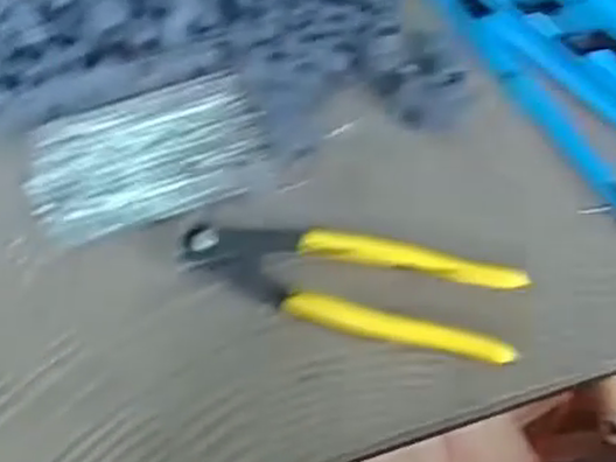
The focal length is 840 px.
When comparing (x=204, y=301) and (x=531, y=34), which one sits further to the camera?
(x=531, y=34)

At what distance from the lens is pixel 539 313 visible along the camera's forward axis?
400mm

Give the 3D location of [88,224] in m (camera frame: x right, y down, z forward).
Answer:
(-0.113, -0.003, 0.431)

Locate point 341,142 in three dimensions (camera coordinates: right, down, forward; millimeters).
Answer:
(18, -47, 447)

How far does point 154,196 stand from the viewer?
43.7cm

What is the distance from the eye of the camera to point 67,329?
15.94 inches

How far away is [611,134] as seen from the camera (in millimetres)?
446

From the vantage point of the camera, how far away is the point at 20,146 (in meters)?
0.453

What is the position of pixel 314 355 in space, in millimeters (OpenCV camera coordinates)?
(3, 58, 393)

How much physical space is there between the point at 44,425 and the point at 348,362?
0.142 metres

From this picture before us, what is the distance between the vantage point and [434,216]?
1.404 feet

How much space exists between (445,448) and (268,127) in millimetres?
603

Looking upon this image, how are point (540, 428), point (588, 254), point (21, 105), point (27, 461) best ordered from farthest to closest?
point (540, 428)
point (21, 105)
point (588, 254)
point (27, 461)

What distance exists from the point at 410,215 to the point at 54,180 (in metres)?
0.188

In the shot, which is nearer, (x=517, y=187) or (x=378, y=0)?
(x=517, y=187)

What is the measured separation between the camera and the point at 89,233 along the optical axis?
1.408 ft

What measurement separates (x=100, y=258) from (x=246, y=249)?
0.244 feet

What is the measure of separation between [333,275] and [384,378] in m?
0.055

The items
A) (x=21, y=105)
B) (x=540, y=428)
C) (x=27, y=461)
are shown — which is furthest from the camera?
(x=540, y=428)

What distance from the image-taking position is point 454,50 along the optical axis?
461 mm

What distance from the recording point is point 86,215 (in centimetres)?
43.3

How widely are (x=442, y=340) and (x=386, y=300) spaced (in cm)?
3.3
